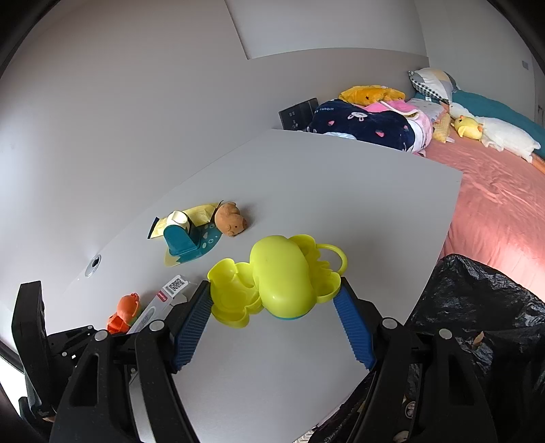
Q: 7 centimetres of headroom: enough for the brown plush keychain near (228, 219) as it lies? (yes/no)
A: Yes.
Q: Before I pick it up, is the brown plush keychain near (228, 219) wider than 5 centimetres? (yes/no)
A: No.
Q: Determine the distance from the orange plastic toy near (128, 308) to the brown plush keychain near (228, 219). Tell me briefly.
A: Approximately 16.9 centimetres.
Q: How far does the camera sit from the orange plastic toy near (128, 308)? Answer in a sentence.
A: The orange plastic toy near (128, 308) sits about 19.0 centimetres away.
